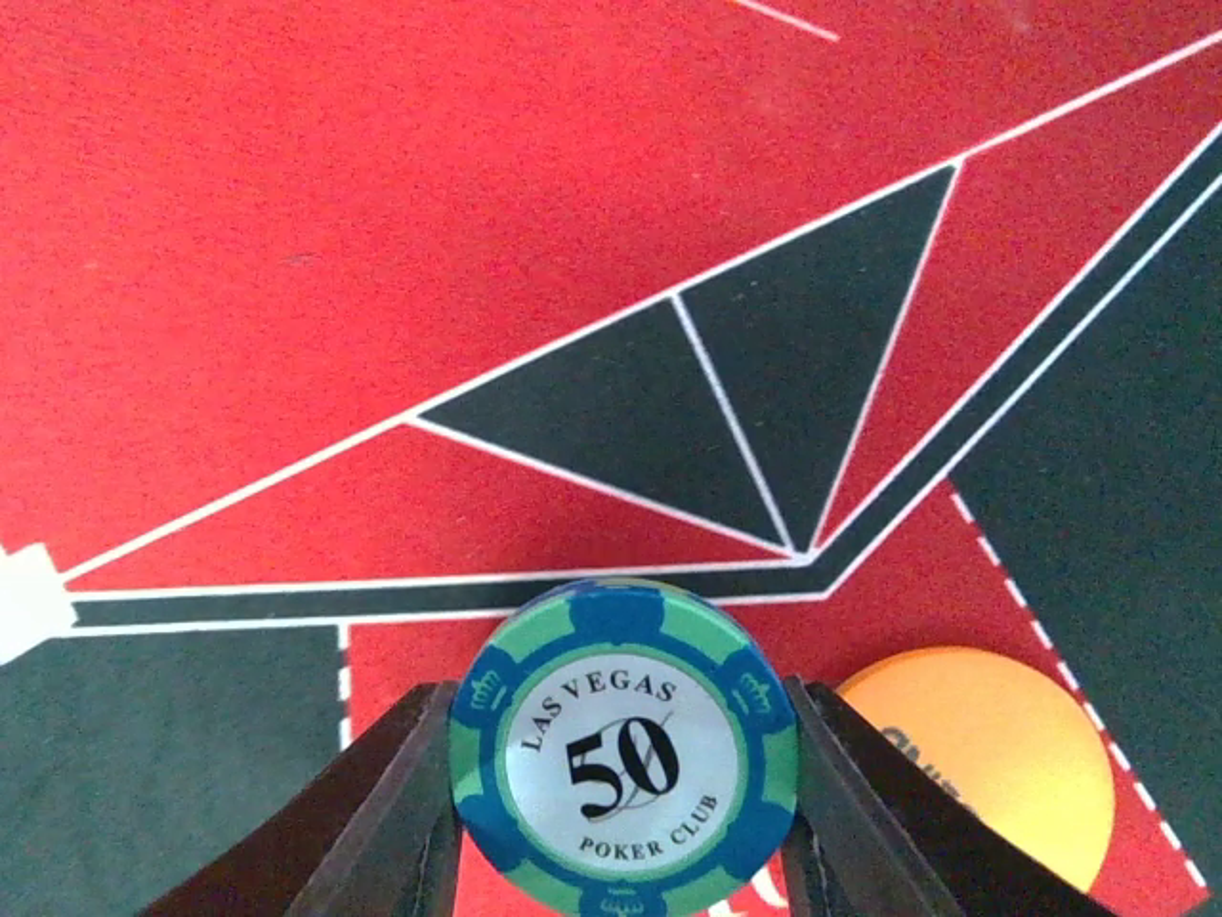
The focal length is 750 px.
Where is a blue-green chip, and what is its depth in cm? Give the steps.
Location: (625, 736)
Endpoints: (451, 747), (795, 747)
Size in pixels = 795 - 451 = 344 px
True size ≈ 3.9 cm
Distance = focal length * true size / size in pixels = 750 * 3.9 / 344 = 8.5 cm
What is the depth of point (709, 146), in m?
0.100
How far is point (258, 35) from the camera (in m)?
0.097
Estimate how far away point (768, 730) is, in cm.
8.2
